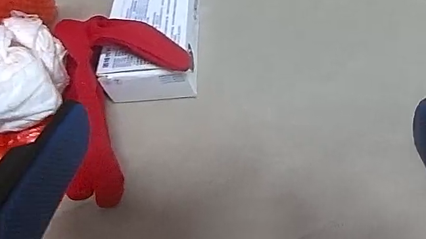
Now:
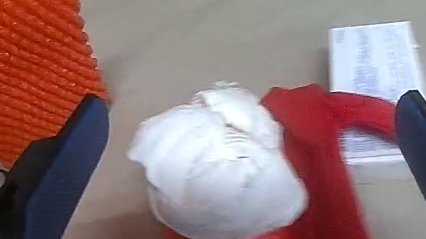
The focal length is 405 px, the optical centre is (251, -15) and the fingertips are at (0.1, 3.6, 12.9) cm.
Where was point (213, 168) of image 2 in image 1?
out of view
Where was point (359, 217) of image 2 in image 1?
[107, 123]
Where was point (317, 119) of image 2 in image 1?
[79, 38]
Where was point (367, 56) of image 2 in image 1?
out of view
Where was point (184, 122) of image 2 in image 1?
out of view
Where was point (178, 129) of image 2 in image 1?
out of view
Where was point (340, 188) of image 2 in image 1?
[85, 95]
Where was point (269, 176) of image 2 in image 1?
[24, 76]
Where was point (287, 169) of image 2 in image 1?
[45, 74]
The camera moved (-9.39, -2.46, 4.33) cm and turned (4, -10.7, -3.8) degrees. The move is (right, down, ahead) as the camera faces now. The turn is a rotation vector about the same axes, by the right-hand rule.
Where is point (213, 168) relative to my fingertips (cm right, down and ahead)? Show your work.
In image 1: out of view, so can't triangulate
Estimated depth ≈ 15.2 cm
Right of the camera ≈ -1.5 cm
Down from the camera ≈ 7.4 cm
From the fingertips = (right, down, depth) − fingertips = (-1.5, 7.4, 15.2) − (0.1, 3.6, 12.9) = (-1.6, 3.8, 2.3) cm
Between the fingers? no
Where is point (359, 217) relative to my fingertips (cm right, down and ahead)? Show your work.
In image 1: (107, 123)
Lens distortion: too large to triangulate
Estimated depth ≈ 15.2 cm
Right of the camera ≈ 4.8 cm
Down from the camera ≈ 10.2 cm
From the fingertips = (right, down, depth) − fingertips = (4.8, 10.2, 15.2) − (0.1, 3.6, 12.9) = (4.7, 6.6, 2.3) cm
Between the fingers? no
